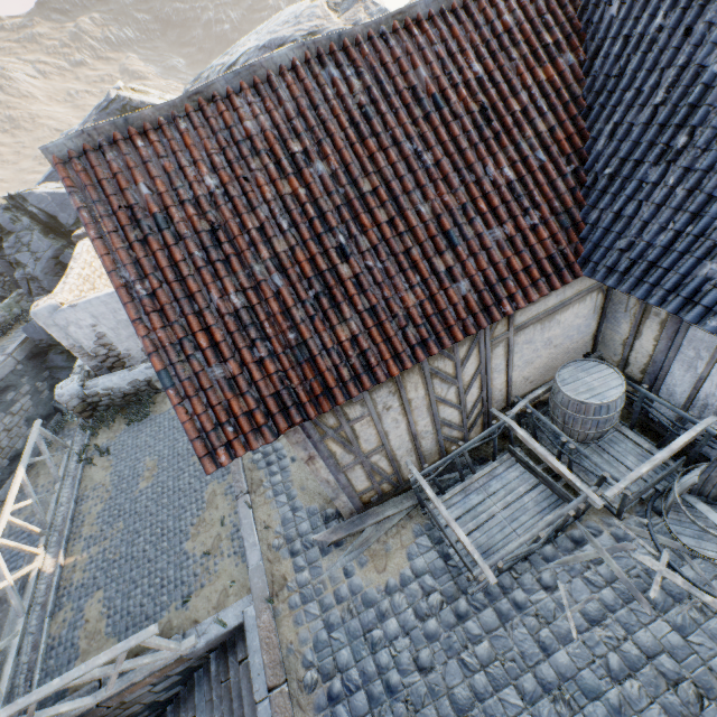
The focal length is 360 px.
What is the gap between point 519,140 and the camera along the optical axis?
4832mm

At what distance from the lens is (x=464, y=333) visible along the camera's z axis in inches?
179

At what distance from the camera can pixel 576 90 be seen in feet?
16.3

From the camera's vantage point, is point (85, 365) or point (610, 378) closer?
point (610, 378)

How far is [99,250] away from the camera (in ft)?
13.8

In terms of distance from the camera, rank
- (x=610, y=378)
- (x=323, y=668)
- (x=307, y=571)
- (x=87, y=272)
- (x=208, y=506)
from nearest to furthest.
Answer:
(x=323, y=668)
(x=610, y=378)
(x=307, y=571)
(x=208, y=506)
(x=87, y=272)

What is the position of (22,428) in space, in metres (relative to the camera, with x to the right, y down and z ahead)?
(-14.04, 2.93, 15.00)

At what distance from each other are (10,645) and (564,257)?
11546 mm

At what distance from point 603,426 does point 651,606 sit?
2341 millimetres

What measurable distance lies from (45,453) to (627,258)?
12.2 metres

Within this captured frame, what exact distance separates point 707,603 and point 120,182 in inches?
346

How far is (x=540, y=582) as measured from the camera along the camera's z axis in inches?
197

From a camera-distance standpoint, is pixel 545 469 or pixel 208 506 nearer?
pixel 545 469

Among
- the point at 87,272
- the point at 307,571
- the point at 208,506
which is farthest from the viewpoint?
the point at 87,272

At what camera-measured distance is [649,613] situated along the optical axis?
14.6 ft

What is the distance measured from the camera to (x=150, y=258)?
4320mm

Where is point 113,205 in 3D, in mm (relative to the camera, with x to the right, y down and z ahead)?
(-2926, -1828, 4285)

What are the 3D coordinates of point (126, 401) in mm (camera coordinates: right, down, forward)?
(-6717, 1246, 10359)

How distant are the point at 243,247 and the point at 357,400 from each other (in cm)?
237

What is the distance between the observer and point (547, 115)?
4902 millimetres

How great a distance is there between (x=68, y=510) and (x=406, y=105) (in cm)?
1054

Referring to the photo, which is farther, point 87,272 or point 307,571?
point 87,272

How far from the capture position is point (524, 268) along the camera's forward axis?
15.4 ft
